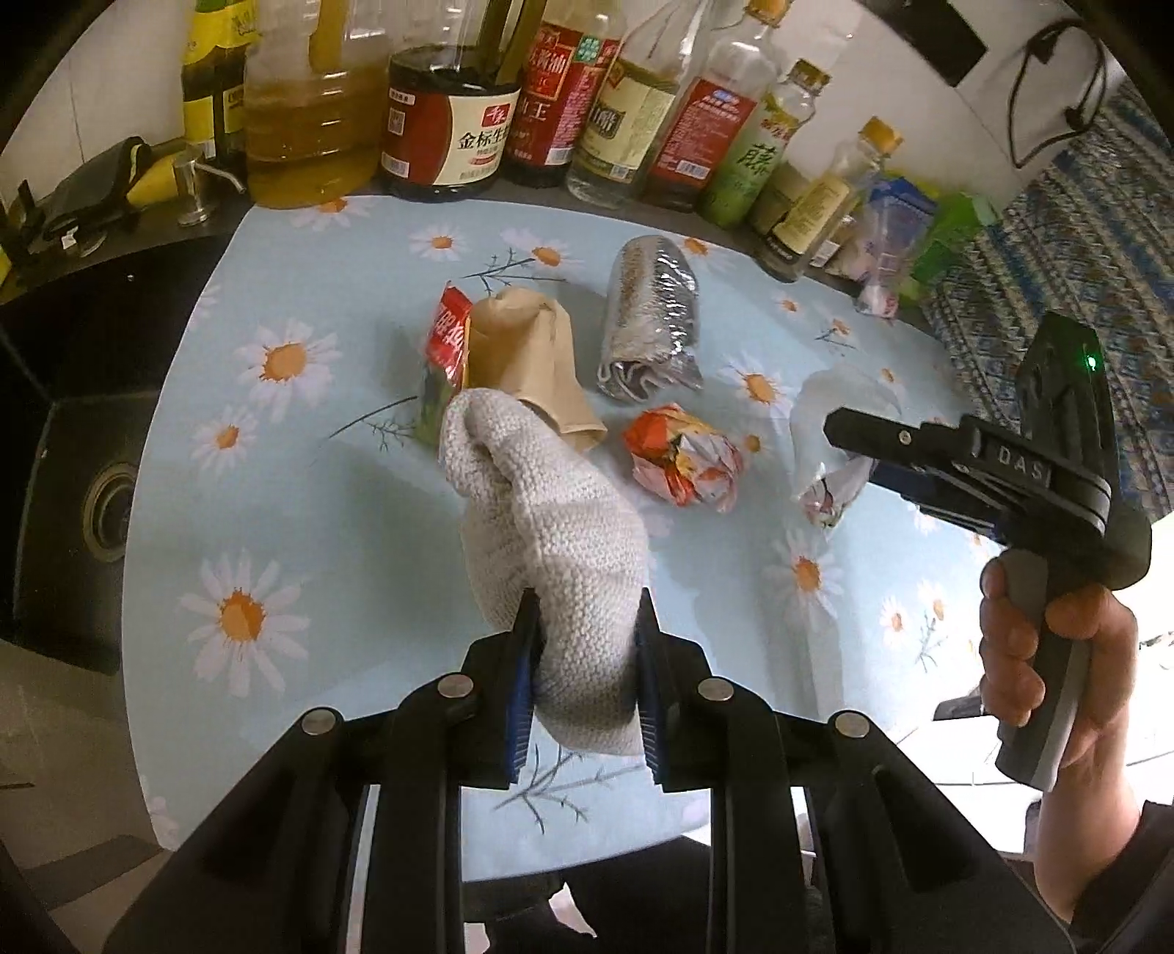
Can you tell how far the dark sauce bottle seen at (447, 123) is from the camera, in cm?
21.7 cm
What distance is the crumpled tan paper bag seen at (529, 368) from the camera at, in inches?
7.2 in
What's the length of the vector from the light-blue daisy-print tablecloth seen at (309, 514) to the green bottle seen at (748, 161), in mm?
441 mm
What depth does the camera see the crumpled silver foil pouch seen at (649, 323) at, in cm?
21.9 cm
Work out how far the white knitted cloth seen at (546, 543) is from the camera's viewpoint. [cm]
9.9 cm
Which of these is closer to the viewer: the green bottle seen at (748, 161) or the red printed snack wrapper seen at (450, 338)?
the red printed snack wrapper
